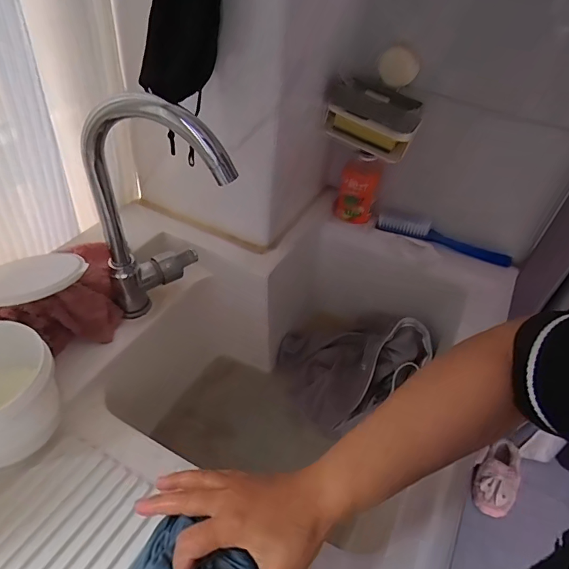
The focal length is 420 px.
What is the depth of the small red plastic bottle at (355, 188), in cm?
75.4
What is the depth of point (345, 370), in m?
0.693
